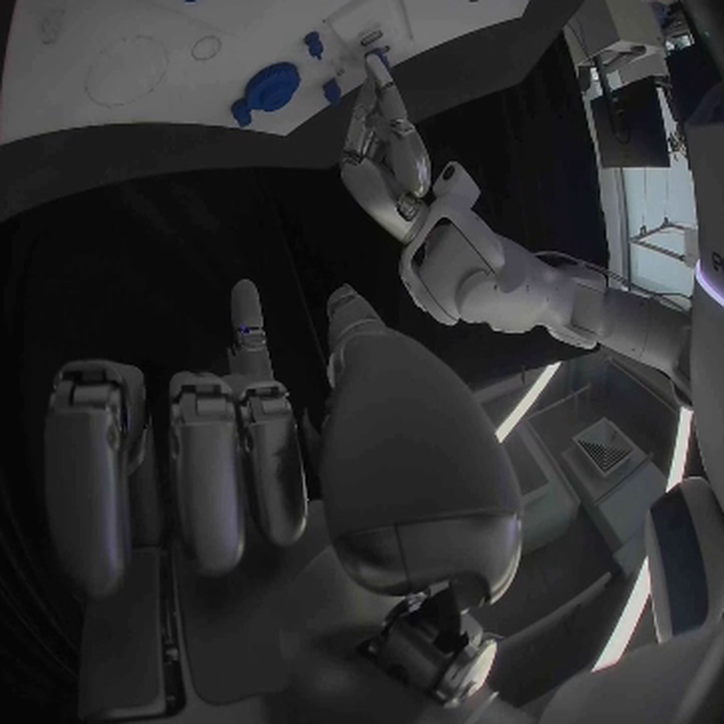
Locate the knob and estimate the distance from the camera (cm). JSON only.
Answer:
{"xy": [272, 88], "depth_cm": 20.3}

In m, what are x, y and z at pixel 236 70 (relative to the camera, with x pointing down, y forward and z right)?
(-0.214, 0.166, -0.103)

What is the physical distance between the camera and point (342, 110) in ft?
1.239

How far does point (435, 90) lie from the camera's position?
1.407 feet

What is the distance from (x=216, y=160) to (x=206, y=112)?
5.64 inches

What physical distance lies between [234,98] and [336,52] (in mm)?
118

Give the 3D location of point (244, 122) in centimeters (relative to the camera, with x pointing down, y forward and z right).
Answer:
(-21.3, 22.6, -12.0)

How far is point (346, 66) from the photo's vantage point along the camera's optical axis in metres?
0.247

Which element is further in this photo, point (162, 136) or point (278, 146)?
point (278, 146)

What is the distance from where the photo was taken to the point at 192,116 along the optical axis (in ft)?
0.614

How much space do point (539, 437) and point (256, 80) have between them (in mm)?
2985

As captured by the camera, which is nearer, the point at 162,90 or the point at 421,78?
the point at 162,90

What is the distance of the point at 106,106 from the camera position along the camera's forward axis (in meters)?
0.099

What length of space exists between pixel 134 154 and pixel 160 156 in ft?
0.141

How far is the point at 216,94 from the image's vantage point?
18.0 cm

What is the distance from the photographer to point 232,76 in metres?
0.170

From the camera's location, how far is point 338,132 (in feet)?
1.562
